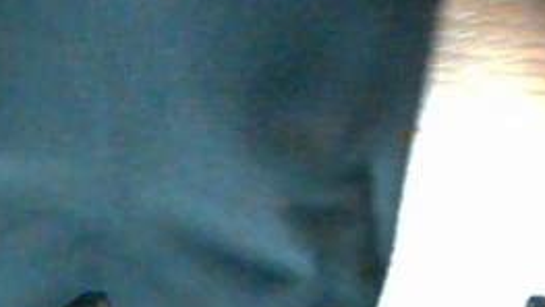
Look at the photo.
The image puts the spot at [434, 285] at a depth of 6.1in.
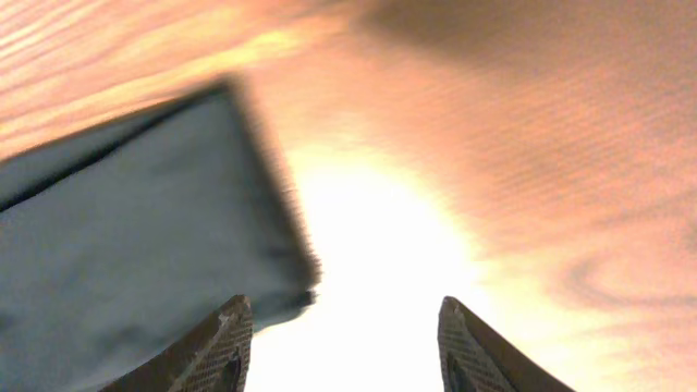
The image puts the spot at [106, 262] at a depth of 10.4in.
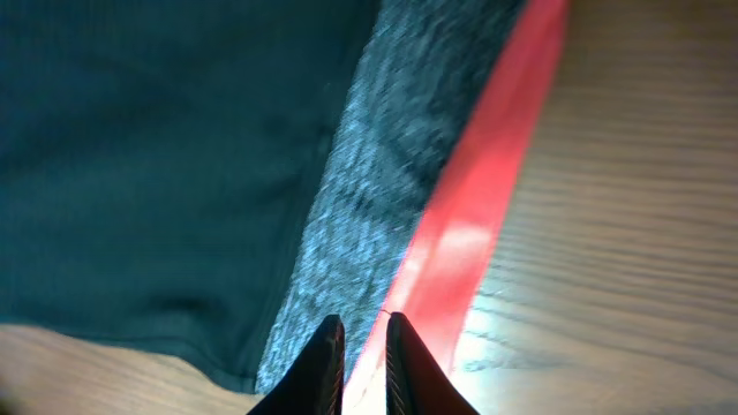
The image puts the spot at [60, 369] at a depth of 11.0in.
